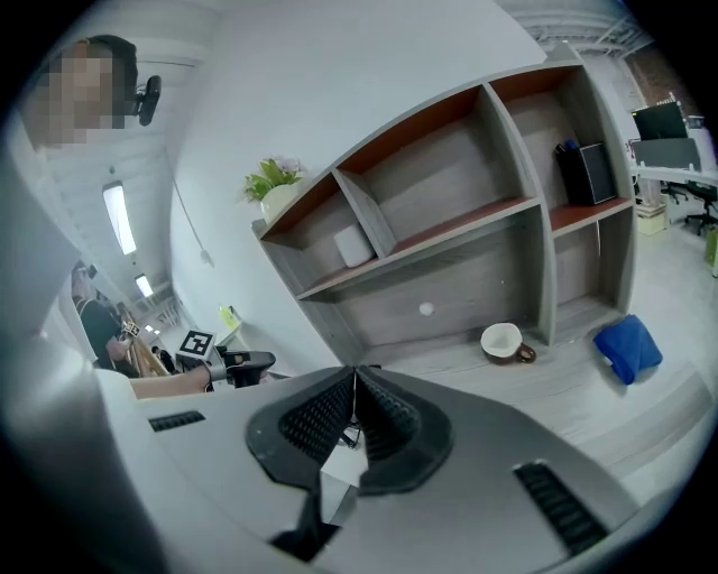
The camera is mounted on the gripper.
Query: Report the depth value at the spot at pixel (x=367, y=167).
Result: about 35.6 cm
Query: What is the depth value of the spot at pixel (x=439, y=289)?
Result: about 45.4 cm
Query: I want to know how far the spot at pixel (x=278, y=303) is from the camera.
Result: about 86.7 cm
Query: What is the true 3D distance from the spot at pixel (x=303, y=151) to the spot at pixel (x=485, y=195)?
Result: about 51.4 cm
